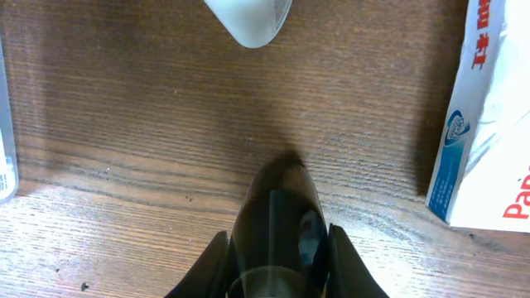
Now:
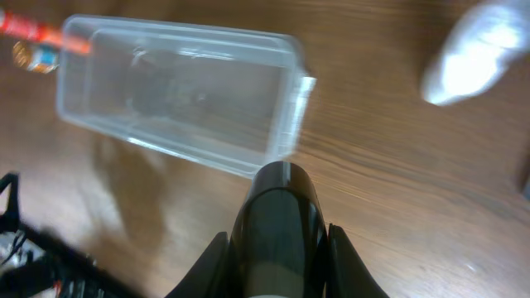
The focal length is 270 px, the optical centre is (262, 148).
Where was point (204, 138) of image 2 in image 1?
out of view
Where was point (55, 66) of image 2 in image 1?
out of view
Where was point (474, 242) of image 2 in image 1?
hidden
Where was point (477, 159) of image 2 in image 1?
[346, 144]
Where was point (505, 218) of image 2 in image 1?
[400, 237]
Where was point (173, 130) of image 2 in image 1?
out of view
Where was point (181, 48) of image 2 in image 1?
out of view
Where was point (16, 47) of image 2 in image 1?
out of view
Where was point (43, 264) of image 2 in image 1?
out of view
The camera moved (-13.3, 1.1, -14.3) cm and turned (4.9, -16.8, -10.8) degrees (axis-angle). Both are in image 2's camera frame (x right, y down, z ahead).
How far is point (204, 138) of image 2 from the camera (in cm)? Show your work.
Same point in image 1: out of view, so can't triangulate
Depth by eye ≈ 38.8 cm
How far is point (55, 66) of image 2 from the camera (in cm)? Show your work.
Same point in image 1: out of view, so can't triangulate
Depth by eye ≈ 50.5 cm
